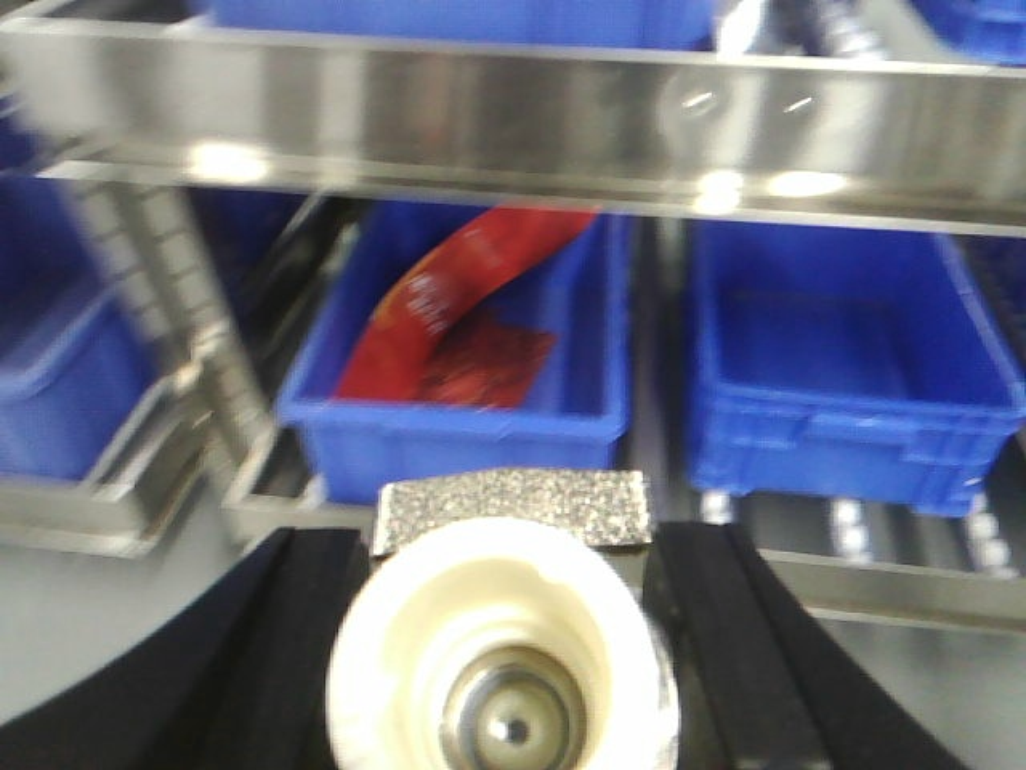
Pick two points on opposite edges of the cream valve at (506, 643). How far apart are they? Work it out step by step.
Actual size ≈ 3.9 cm
Opposite edges: (335, 643), (658, 643)
Size in pixels = 658 - 335 = 323 px
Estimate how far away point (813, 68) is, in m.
0.453
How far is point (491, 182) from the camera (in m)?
0.531
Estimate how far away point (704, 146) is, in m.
0.502
